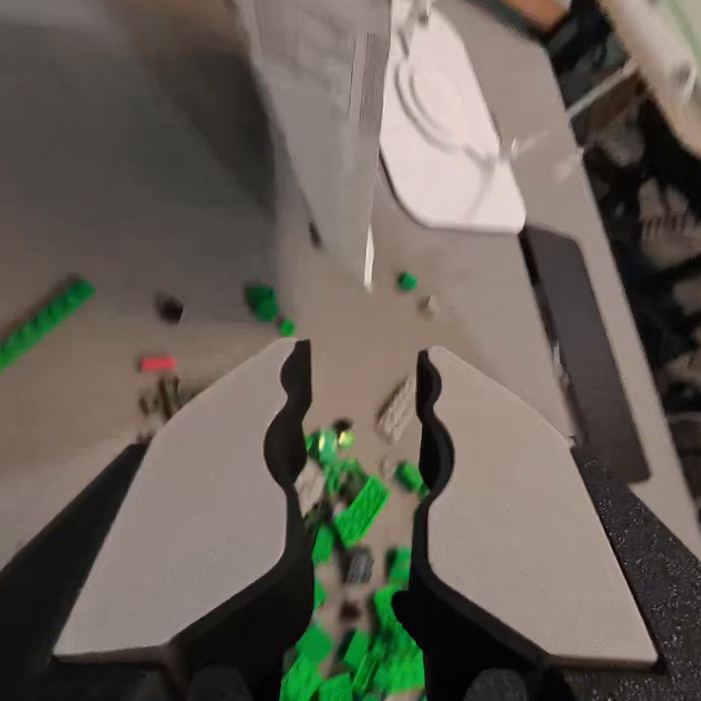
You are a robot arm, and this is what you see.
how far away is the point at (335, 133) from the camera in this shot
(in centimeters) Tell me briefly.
The camera is 22.3 centimetres from the point at (335, 133).
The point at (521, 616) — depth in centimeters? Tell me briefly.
6.3 centimetres from the camera.
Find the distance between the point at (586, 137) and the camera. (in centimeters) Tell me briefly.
About 252.5 centimetres.
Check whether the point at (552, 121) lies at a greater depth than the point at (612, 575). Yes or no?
Yes.
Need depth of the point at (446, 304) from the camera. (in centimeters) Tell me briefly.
Roughly 39.6 centimetres.
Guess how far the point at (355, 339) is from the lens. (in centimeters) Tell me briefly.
Its depth is about 33.2 centimetres.
